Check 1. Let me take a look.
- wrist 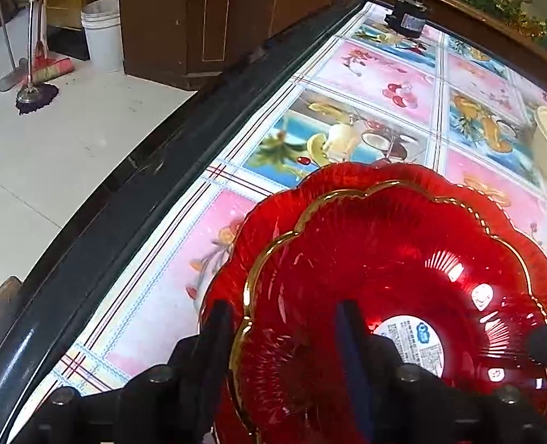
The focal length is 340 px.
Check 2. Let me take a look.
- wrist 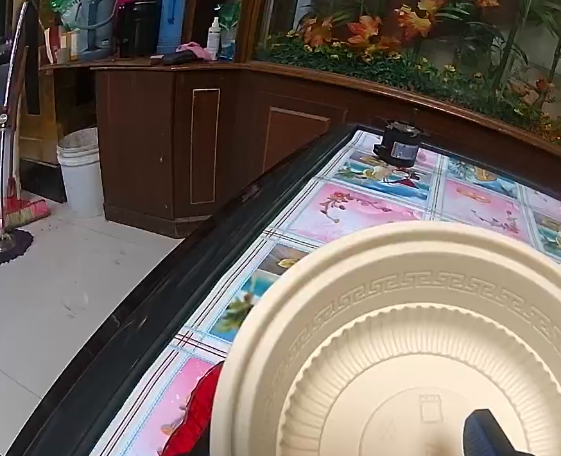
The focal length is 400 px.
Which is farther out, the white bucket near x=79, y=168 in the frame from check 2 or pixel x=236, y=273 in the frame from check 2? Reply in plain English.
In terms of distance to the camera, between the white bucket near x=79, y=168 in the frame from check 2 and pixel x=236, y=273 in the frame from check 2 the larger belongs to the white bucket near x=79, y=168 in the frame from check 2.
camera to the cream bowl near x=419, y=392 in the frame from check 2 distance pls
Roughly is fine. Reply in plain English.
The camera is separated from the cream bowl near x=419, y=392 in the frame from check 2 by 5 in.
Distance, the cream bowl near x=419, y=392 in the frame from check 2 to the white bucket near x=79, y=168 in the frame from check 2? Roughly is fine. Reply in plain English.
The distance separating the cream bowl near x=419, y=392 in the frame from check 2 and the white bucket near x=79, y=168 in the frame from check 2 is roughly 74 in.
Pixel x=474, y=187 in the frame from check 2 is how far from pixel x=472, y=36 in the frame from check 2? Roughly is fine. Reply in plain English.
Measured in 3D, the distance from pixel x=472, y=36 in the frame from check 2 to pixel x=474, y=187 in the frame from check 2 is 35 in.
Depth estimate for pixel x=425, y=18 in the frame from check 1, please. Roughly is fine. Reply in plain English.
The photo places pixel x=425, y=18 in the frame from check 1 at a depth of 17 in.
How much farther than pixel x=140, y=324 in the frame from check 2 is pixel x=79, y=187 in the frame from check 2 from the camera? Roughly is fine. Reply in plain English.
Subtracting the depth of pixel x=140, y=324 in the frame from check 2 from that of pixel x=79, y=187 in the frame from check 2 gives 58 in.
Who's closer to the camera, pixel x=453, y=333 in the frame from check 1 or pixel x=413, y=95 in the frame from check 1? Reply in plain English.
Comparing pixel x=453, y=333 in the frame from check 1 with pixel x=413, y=95 in the frame from check 1, the nearer to the camera is pixel x=453, y=333 in the frame from check 1.
